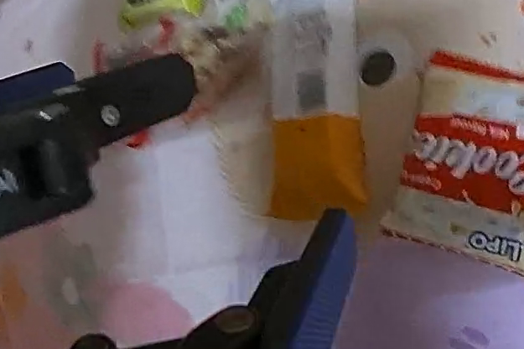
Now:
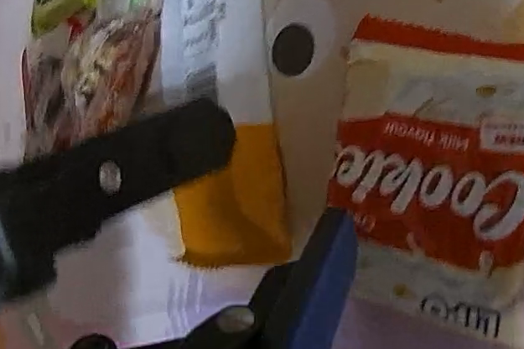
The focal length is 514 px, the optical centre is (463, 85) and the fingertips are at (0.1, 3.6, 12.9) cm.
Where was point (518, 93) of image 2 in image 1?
out of view
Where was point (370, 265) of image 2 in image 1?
[434, 211]
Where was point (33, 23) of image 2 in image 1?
[120, 20]
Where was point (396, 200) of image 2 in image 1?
[457, 169]
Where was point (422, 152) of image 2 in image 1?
[476, 138]
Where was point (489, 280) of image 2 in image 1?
[517, 219]
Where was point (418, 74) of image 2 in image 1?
[475, 89]
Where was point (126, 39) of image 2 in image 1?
[229, 43]
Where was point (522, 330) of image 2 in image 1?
out of view
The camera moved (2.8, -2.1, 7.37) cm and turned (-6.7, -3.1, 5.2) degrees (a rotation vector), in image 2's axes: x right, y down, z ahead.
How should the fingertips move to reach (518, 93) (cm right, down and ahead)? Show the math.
Match in image 1: out of view, so can't triangulate
Depth ≈ 12.6 cm
Right of the camera = (x - centre x) * depth / focal length = (518 - 463) * 12.6 / 514 = 1.3 cm
Down from the camera = (y - centre y) * depth / focal length = (93 - 85) * 12.6 / 514 = 0.2 cm
Offset = (right, down, depth) - fingertips = (1.3, 0.2, 12.6) - (0.1, 3.6, 12.9) = (1.2, -3.4, -0.3) cm
Between the fingers? no
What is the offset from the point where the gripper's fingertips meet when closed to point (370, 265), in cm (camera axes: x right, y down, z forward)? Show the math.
Match in image 1: (434, 211)
Lens distortion: large, but it has little effect on this depth
Without the rotation = (434, 211) rotated by (6.7, 3.1, -5.2) degrees = (471, 150)
Disparity in y = 150 - 265 = -115 px
Pixels from centre = 150 - 85 = 65 px
Depth = (focal length * move down - pixels from centre * move ahead) / disparity = (514 * (-2.1) - 65 * 7.37) / (-115) = (-1079.4 - 479.05) / (-115) = -1558.45 / (-115) = 13.6 cm
Right of the camera ≈ -2.6 cm
Down from the camera ≈ 5.0 cm
Offset = (right, down, depth) - fingertips = (-2.6, 5.0, 13.6) - (0.1, 3.6, 12.9) = (-2.7, 1.4, 0.7) cm
Between the fingers? maybe
